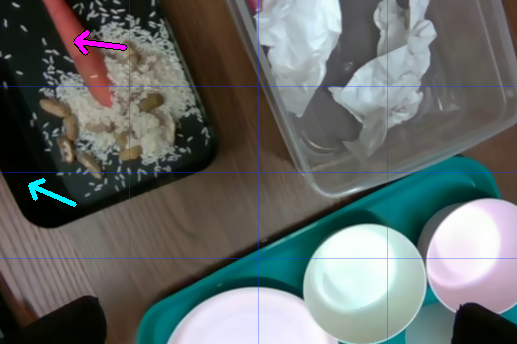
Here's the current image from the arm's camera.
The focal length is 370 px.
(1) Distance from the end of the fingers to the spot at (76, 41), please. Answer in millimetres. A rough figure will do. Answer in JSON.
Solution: {"estimate_mm": 330}
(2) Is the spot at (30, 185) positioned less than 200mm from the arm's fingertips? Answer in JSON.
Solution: {"estimate": false}
